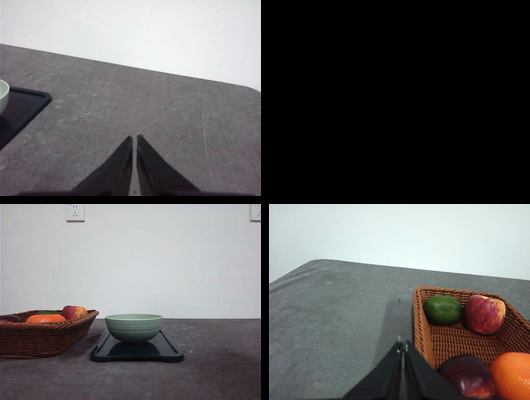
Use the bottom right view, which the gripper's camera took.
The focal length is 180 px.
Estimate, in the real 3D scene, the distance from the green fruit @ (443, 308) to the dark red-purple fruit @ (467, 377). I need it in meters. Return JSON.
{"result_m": 0.17}

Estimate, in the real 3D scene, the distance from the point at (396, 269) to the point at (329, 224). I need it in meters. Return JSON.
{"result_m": 0.28}

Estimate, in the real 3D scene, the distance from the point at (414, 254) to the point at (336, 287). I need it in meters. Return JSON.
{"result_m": 0.33}

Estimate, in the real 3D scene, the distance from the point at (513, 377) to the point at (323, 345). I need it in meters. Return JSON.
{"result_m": 0.27}

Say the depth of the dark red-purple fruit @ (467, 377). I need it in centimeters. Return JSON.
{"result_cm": 19}

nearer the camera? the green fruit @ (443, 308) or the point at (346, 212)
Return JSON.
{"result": "green fruit @ (443, 308)"}

